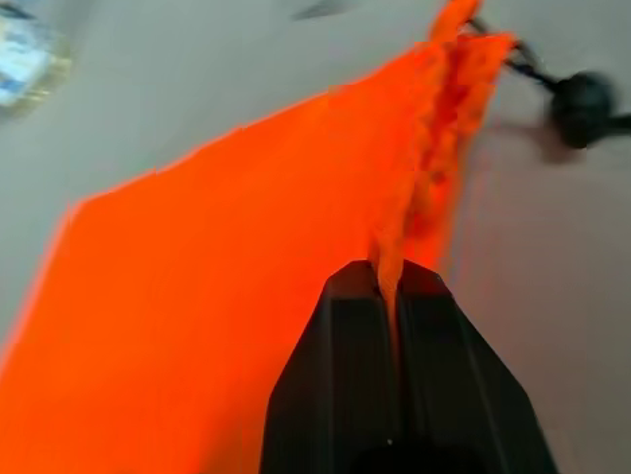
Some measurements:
The point at <532, 441> is at a depth of 6.0 centimeters.
In this image, the depth of the point at <460, 350> is roughly 6.9 centimeters.
The point at <373, 278> lies at a distance from the point at <532, 441> of about 3.5 centimeters.
